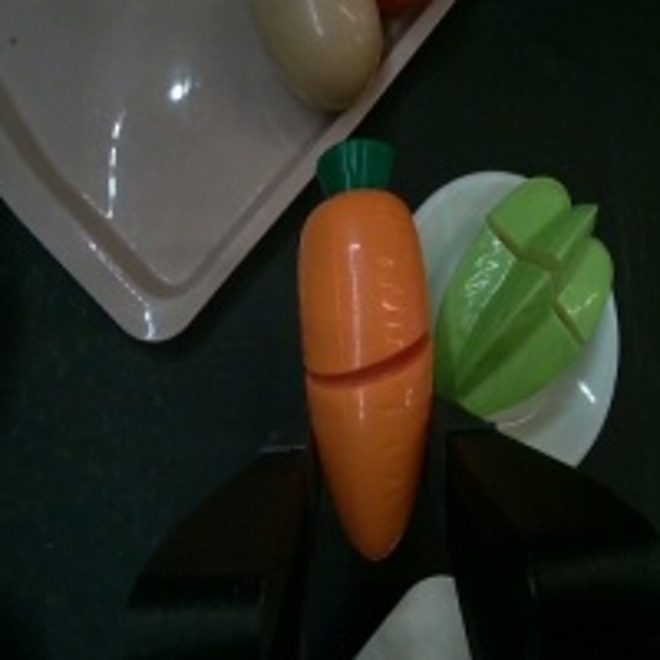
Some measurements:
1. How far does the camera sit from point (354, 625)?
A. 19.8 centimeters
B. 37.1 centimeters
A
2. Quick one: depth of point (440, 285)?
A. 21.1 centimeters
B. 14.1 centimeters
A
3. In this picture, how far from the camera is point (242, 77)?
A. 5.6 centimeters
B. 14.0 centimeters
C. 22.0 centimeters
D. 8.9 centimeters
C
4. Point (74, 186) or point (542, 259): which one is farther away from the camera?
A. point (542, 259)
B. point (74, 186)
B
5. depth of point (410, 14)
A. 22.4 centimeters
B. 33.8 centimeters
A
